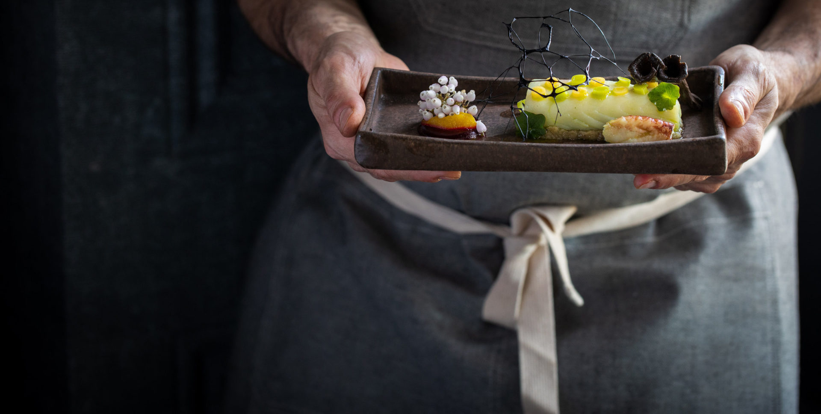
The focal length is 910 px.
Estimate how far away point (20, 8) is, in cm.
95.8
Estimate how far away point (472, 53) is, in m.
0.815
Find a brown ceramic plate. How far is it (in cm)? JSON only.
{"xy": [516, 155], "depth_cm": 59.7}
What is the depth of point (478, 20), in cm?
80.5
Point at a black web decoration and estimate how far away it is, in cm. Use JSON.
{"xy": [547, 59], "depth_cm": 79.3}
